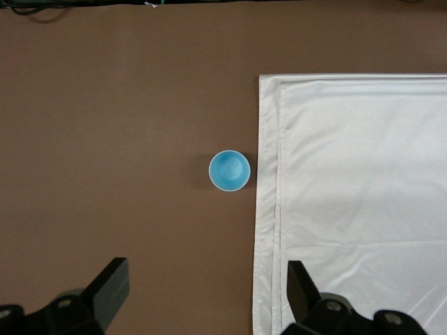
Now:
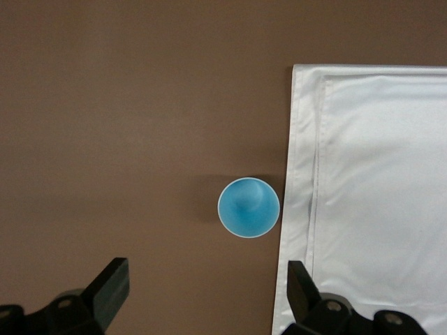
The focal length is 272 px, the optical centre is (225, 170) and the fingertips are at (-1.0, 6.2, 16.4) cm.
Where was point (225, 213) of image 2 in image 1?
[214, 175]
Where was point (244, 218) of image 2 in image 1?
[228, 181]
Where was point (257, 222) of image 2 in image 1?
[236, 181]
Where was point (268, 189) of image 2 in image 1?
[242, 158]
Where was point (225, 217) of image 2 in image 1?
[214, 178]
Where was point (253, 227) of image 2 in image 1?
[233, 184]
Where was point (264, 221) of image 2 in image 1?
[241, 180]
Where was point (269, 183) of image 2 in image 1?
[243, 154]
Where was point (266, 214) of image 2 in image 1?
[242, 175]
